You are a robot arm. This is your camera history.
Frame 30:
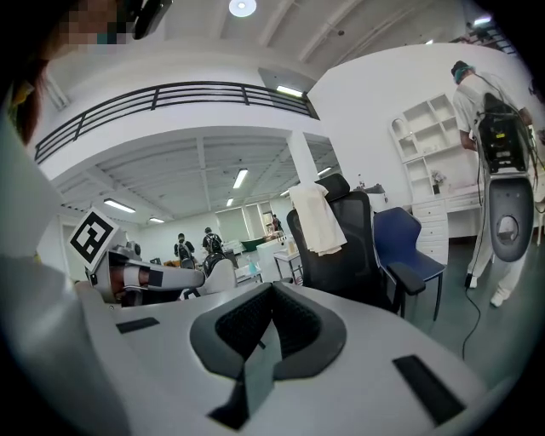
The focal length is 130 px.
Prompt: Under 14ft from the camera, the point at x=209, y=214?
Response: No.

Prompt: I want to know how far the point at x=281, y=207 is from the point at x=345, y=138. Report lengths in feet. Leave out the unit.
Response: 13.1

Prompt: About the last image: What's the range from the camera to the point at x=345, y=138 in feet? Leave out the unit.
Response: 6.5

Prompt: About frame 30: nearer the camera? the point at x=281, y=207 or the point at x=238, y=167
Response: point at x=238, y=167

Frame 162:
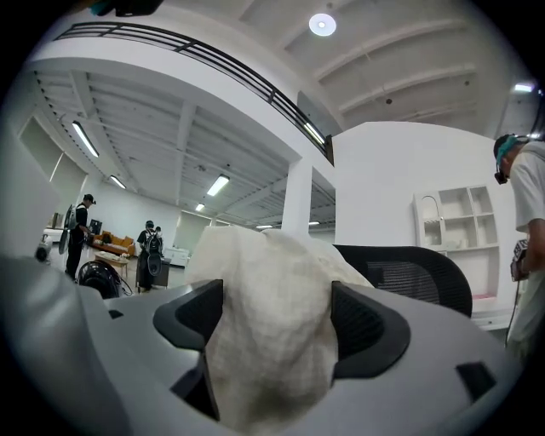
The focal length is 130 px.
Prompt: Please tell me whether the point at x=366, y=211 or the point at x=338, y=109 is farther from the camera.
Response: point at x=338, y=109

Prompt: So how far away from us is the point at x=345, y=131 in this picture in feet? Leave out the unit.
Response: 7.1

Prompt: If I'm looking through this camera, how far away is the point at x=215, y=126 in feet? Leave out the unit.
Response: 4.6

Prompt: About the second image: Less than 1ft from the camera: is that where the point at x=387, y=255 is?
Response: Yes.

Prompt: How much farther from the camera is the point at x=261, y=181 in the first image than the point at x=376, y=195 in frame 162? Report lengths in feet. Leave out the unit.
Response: 9.4

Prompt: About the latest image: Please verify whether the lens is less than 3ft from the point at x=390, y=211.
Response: No.

